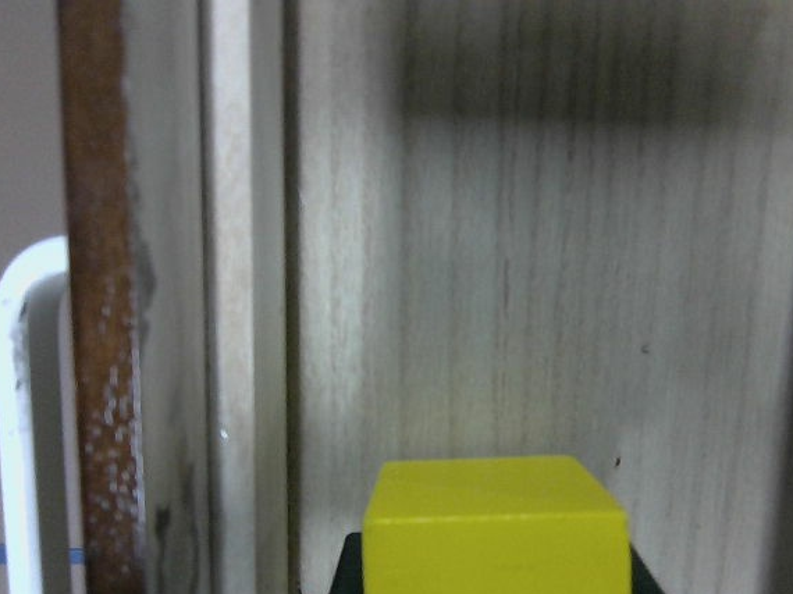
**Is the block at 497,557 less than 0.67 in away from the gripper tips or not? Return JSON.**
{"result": false}

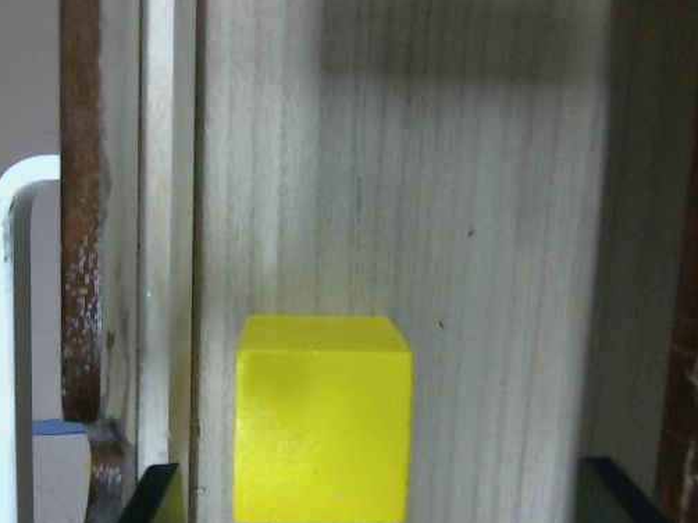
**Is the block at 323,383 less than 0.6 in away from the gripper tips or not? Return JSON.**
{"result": false}

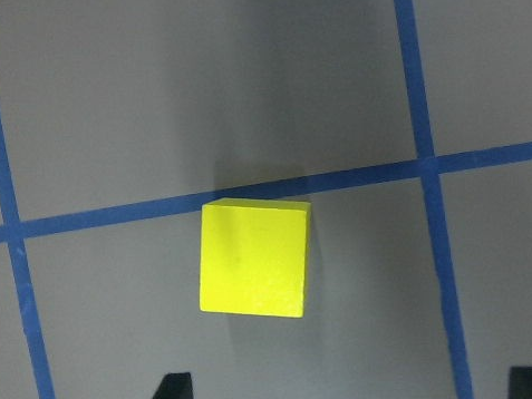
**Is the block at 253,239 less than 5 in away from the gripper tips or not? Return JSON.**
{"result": true}

